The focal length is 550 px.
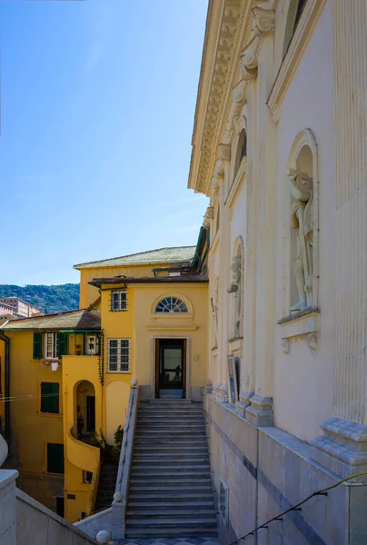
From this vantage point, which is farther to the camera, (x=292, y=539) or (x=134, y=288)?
(x=134, y=288)

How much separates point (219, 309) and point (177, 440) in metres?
4.76

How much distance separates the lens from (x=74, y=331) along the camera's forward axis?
79.5 ft

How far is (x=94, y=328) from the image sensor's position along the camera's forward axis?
953 inches

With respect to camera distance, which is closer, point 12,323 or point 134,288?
point 134,288

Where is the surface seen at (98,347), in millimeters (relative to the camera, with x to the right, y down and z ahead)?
(-3725, 3287, 24062)

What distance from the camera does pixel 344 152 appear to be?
459cm

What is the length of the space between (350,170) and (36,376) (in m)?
25.2

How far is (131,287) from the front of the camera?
69.2 ft

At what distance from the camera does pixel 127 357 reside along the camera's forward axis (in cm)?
2180

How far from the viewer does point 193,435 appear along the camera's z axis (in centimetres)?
1748

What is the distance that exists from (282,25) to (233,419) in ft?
21.2

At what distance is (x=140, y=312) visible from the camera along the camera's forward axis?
68.3 feet

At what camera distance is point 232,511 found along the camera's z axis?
10219mm

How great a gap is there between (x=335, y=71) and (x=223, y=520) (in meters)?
10.0

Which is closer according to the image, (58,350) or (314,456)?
(314,456)

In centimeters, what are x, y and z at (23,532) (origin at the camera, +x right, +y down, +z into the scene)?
(-143, 232, 489)

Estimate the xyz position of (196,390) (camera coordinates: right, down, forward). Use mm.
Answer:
(485, 4335, 20219)

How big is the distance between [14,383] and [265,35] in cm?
2370

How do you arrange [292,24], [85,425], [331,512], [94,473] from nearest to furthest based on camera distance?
1. [331,512]
2. [292,24]
3. [94,473]
4. [85,425]

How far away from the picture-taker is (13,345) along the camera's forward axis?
28250mm

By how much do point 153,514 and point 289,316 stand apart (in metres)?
9.63

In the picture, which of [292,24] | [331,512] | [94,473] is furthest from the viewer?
[94,473]
